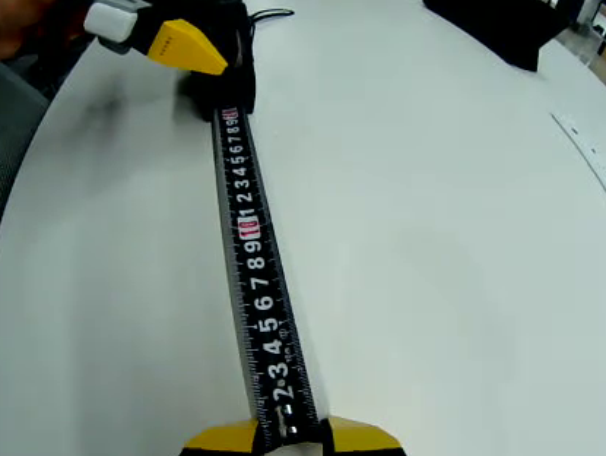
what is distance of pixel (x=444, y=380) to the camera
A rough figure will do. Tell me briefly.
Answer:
Depth: 12 cm.
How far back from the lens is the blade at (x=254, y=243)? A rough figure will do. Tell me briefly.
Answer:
Roughly 15 cm.
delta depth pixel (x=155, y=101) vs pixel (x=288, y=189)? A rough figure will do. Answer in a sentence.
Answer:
The gap is 5 cm.
